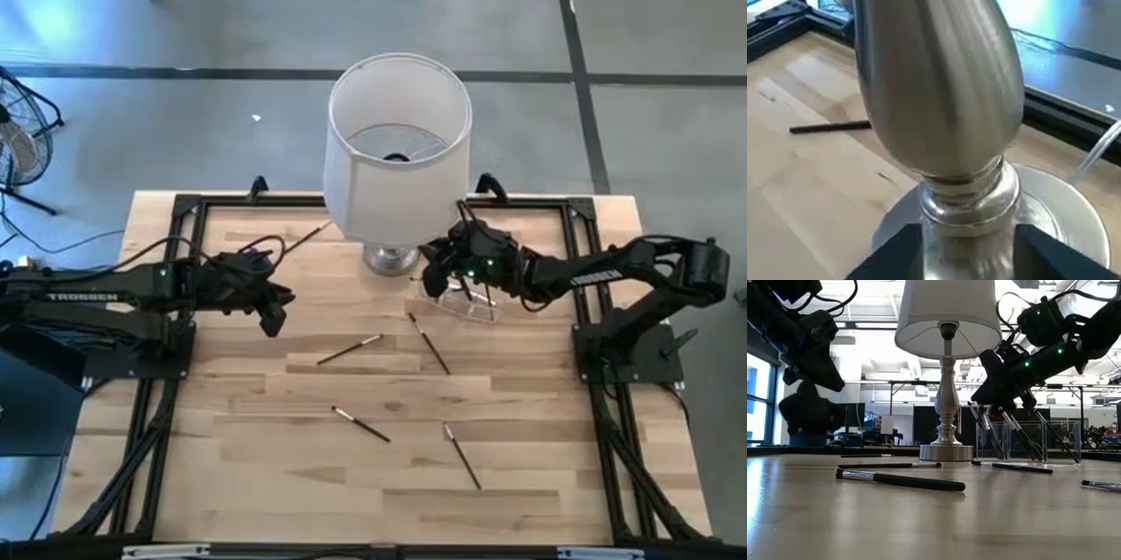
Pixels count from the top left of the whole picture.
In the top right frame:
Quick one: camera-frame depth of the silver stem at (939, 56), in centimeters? 13.7
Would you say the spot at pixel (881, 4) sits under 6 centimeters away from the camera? no
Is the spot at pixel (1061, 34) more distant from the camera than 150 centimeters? yes
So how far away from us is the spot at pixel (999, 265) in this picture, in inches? 7.8
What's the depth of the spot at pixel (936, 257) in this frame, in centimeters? 20.9
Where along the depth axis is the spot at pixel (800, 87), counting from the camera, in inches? 18.7
